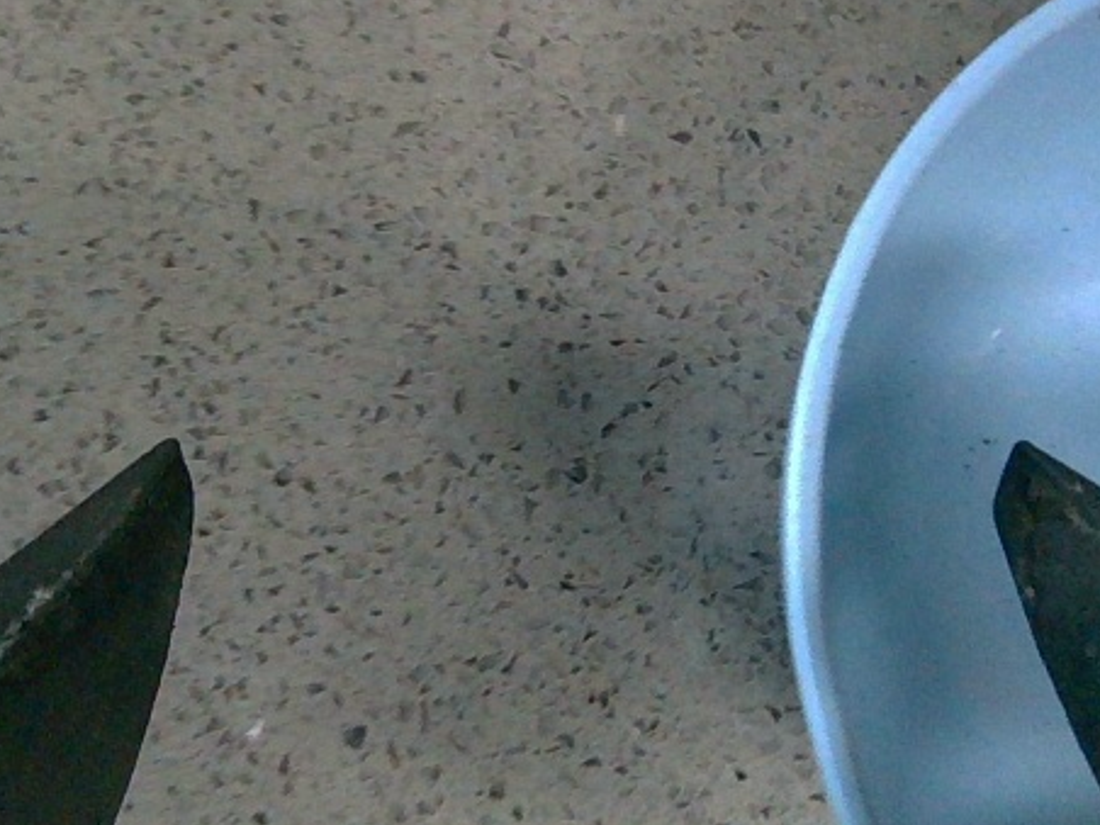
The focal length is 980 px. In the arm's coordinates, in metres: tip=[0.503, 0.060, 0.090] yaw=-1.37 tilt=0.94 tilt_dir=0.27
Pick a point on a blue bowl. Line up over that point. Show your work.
Blue bowl: pixel (1052, 281)
Spot straight below the gripper: (571, 540)
Gap right in the image ≈ 0.072 m
Gap up in the image ≈ 0.035 m
Image right, in the arm's axes = (cos(yaw), sin(yaw)) = (cos(-1.37), sin(-1.37)) = (0.199, -0.980)
Image up, in the arm's axes = (-sin(yaw), cos(yaw)) = (0.980, 0.199)
Move = gap right * image right + gap up * image up = 0.072 * (0.199, -0.980) + 0.035 * (0.980, 0.199) = (0.049, -0.064) m
New position = tip + move = (0.503, 0.060) + (0.049, -0.064) = (0.552, -0.004) m
Distance to move = sqrt(0.049^2 + (-0.064)^2) = 0.081 m
Already lined up (within 0.02 m)? 0.081 >= 0.02, so no
